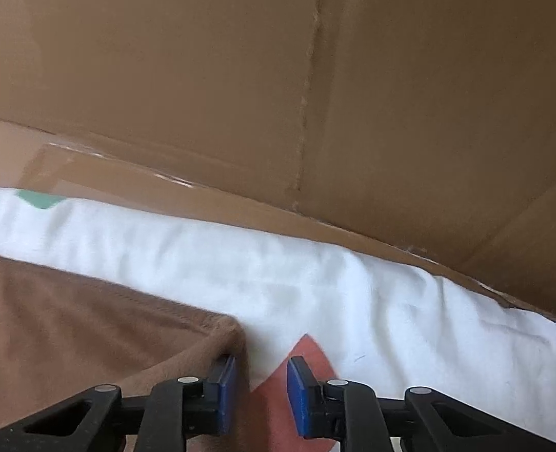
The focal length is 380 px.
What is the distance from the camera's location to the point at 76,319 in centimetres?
16.9

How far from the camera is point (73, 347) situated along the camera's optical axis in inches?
6.34

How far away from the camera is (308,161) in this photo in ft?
0.691

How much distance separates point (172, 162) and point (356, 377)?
0.591 ft

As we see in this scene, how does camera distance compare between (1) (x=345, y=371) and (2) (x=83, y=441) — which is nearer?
(2) (x=83, y=441)

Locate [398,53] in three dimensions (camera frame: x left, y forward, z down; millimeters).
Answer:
(-48, 135, -69)

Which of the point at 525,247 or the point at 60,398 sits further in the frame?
the point at 525,247

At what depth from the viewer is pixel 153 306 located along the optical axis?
0.591 ft

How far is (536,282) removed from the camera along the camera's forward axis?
0.662 feet

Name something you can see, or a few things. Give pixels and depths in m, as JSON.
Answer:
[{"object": "white sheet", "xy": [323, 285], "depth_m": 0.197}]

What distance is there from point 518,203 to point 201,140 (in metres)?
0.184

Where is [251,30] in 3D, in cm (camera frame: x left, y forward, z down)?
(1.2, 15.8, -9.0)

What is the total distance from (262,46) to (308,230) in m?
0.115

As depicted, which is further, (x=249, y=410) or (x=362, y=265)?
(x=362, y=265)

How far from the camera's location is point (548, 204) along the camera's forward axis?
15.6cm

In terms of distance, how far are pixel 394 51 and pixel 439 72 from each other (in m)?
0.020

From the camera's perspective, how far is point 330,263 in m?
0.205

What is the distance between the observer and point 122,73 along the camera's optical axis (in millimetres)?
208
